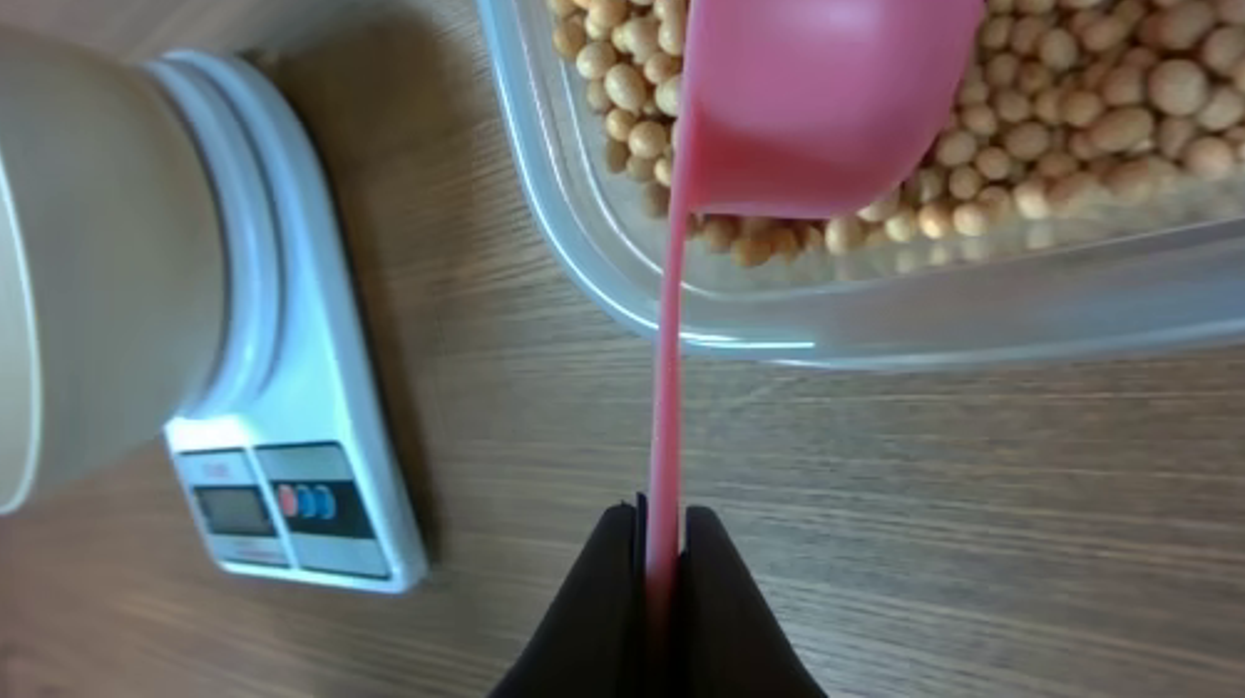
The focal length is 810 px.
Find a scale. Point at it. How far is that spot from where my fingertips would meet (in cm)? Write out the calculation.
Where the fingertips would meet: pixel (660, 546), depth ≈ 9.5 cm
Scale: pixel (287, 470), depth ≈ 31.0 cm
Forward = object depth - fingertip depth = 31.0 - 9.5 = 21.5 cm
Right of the fingertips ≈ -14.5 cm
Down from the fingertips ≈ 5.1 cm
Distance = √(forward² + right² + down²) = √(21.5² + (-14.5)² + 5.1²) = 26.4 cm
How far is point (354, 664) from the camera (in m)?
0.342
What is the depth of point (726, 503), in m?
0.216
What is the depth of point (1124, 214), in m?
0.107
